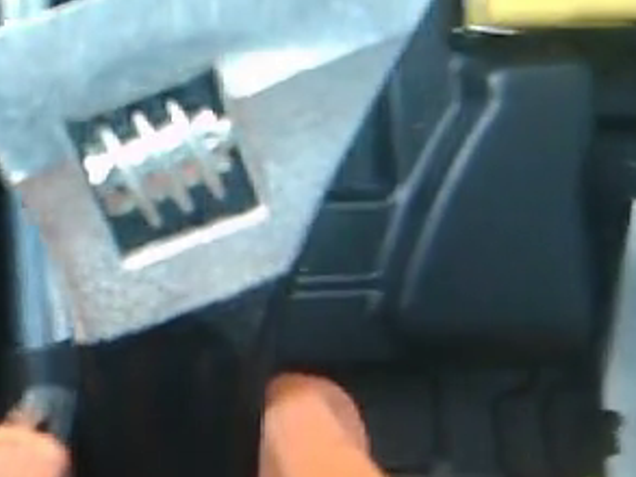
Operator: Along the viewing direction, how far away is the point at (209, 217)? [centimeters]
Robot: about 10.3 cm
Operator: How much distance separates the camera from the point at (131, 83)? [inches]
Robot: about 3.9 in
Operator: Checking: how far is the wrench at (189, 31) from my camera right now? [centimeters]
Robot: about 9.8 cm
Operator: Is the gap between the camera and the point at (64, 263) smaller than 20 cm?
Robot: yes
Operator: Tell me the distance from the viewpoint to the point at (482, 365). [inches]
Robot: about 7.7 in
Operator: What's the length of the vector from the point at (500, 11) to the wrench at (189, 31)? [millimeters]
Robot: about 98 mm
